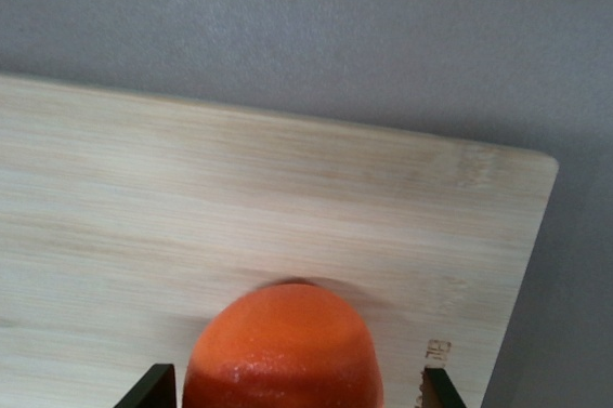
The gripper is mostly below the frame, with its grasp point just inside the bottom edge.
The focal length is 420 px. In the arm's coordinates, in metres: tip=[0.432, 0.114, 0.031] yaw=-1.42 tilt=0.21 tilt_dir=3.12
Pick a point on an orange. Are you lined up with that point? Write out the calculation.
Orange: at (285, 385)
Spot straight below the gripper: (299, 390)
Gap right in the image ≈ -0.001 m
Gap up in the image ≈ 0.022 m
Image right, in the arm's axes = (cos(yaw), sin(yaw)) = (cos(-1.42), sin(-1.42)) = (0.150, -0.989)
Image up, in the arm's axes = (-sin(yaw), cos(yaw)) = (0.989, 0.150)
Move = gap right * image right + gap up * image up = -0.001 * (0.150, -0.989) + 0.022 * (0.989, 0.150) = (0.022, 0.004) m
New position = tip + move = (0.432, 0.114) + (0.022, 0.004) = (0.454, 0.118) m
Distance to move = sqrt(0.022^2 + 0.004^2) = 0.022 m
Lined up (within 0.02 m)? 0.022 >= 0.02, so no
